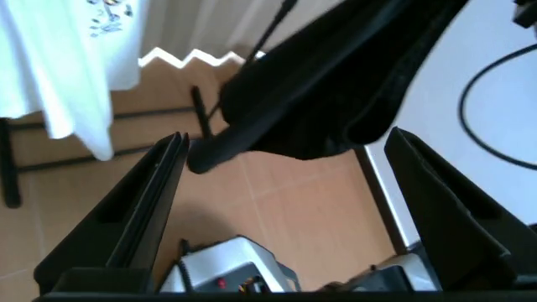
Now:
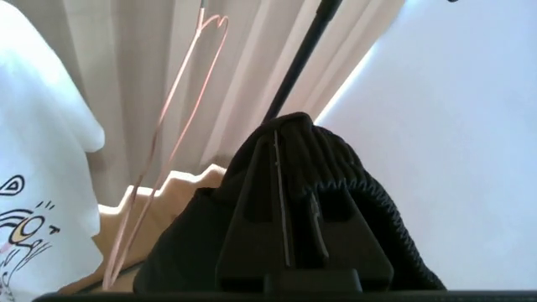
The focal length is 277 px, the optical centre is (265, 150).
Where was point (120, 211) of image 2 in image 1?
[144, 66]
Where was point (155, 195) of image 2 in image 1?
[178, 66]
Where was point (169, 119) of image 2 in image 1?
out of view
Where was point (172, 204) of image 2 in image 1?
[191, 78]
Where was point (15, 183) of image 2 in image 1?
out of view
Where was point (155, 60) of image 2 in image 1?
out of view
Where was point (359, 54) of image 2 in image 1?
out of view
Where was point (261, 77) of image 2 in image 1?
out of view
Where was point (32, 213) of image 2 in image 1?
out of view
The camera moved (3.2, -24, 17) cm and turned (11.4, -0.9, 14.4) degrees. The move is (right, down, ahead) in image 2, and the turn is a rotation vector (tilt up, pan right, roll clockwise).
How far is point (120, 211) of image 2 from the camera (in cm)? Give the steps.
In image 1: (144, 66)
Lens distortion: small
With the camera's turn undone = (144, 66) rotated by (-11.4, 0.9, -14.4) degrees = (143, 154)
Parallax in y = 154 − 211 = -57 px
Pixels from centre = 154 − 150 = 4 px
Depth = (focal length × move down − pixels from centre × move ahead) / parallax = (277 × (-24) − 4 × 17) / (-57) = (-6648 − 68) / (-57) = -6716 / (-57) = 117.8 cm
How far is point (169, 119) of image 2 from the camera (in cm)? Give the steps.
In image 1: out of view, so can't triangulate
Depth ≈ 97.4 cm
